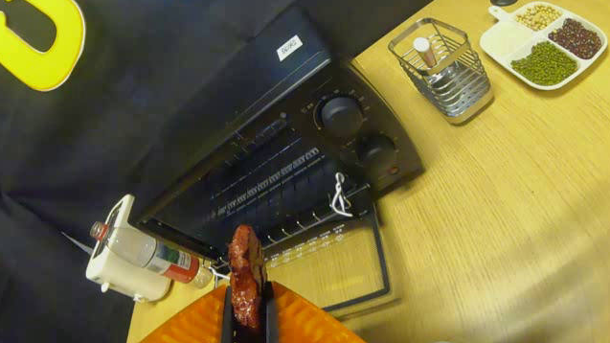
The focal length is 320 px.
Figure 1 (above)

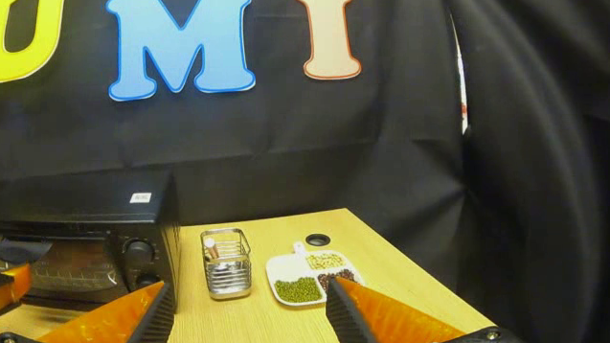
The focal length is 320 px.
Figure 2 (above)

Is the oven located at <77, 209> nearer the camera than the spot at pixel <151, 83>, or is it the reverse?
oven located at <77, 209>
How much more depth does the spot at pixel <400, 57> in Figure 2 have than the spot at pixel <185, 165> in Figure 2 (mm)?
116
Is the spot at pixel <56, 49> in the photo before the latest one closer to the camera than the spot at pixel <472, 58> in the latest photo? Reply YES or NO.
YES
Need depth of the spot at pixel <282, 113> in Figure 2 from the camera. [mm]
705
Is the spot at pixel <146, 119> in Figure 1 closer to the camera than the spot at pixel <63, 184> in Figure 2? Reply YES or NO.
NO
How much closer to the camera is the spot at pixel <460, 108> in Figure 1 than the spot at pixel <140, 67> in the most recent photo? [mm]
253
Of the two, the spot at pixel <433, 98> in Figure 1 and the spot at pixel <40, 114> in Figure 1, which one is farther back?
spot at pixel <40, 114> in Figure 1
